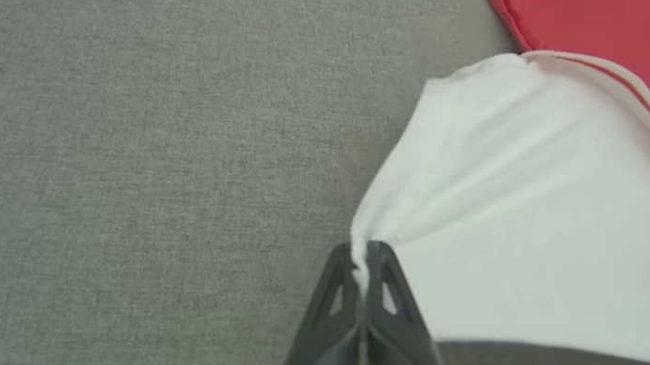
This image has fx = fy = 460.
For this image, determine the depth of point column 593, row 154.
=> 0.195 metres
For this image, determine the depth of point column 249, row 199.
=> 0.178 metres
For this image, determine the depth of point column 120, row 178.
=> 0.178 metres
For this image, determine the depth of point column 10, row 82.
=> 0.200 metres
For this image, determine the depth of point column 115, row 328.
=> 0.147 metres
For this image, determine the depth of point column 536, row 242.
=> 0.171 metres
